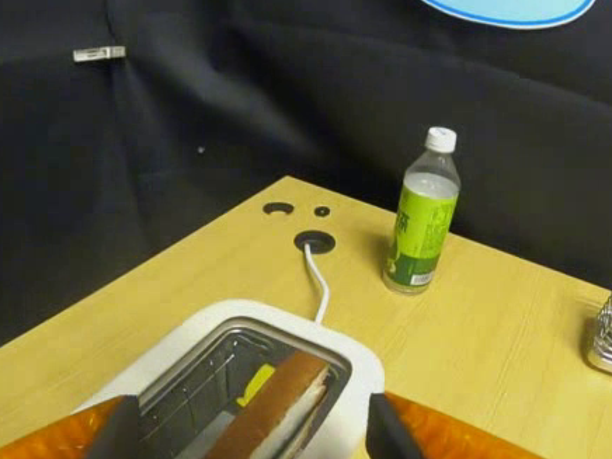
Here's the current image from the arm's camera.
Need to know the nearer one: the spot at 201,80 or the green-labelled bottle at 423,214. the green-labelled bottle at 423,214
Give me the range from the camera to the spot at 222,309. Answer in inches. about 10.3 in
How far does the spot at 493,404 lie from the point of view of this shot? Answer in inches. about 15.6 in
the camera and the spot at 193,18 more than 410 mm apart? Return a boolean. true
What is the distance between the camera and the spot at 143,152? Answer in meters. about 0.871 m
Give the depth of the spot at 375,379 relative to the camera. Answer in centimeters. about 22.2 cm
